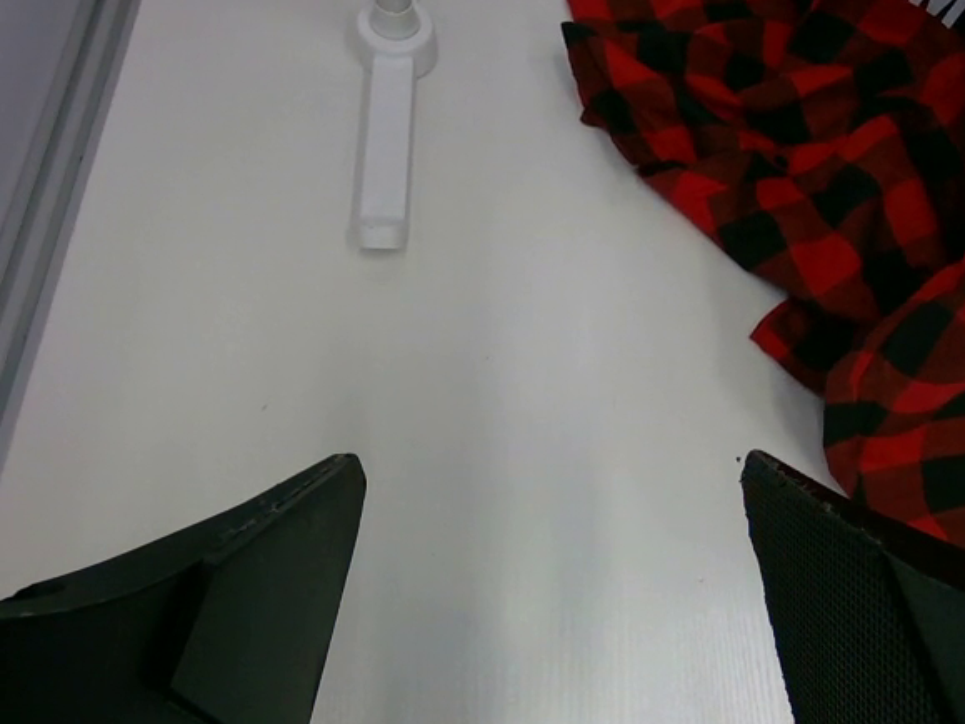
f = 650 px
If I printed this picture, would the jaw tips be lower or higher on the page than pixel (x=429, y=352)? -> lower
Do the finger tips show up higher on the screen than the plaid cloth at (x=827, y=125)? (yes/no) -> no
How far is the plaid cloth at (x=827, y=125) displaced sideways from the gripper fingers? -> right by 0.209 m
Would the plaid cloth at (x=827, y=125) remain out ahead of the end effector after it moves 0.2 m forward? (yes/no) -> yes
